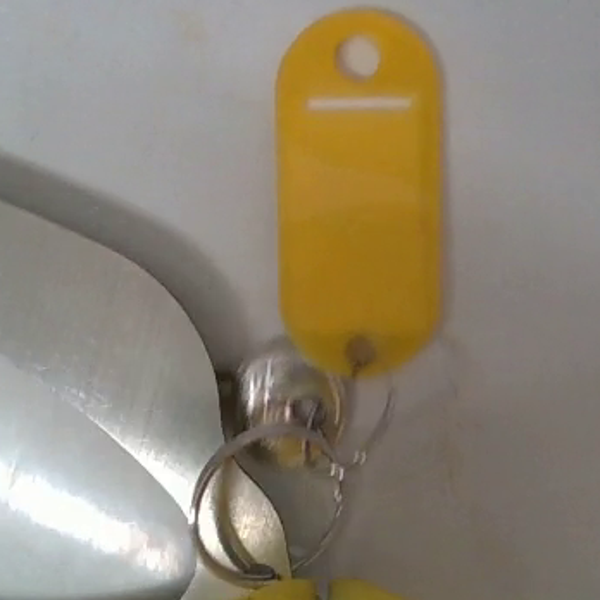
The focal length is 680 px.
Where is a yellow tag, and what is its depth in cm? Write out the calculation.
Location: (359, 92)
Opposite edges: (358, 11), (358, 371)
Span in the image = 371 - 11 = 360 px
True span ≈ 4.8 cm
Depth = focal length · true span / span in the image = 680 · 4.8 / 360 = 9.1 cm
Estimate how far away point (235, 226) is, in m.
0.096
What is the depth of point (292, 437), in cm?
9.8
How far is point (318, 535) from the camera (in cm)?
10.2
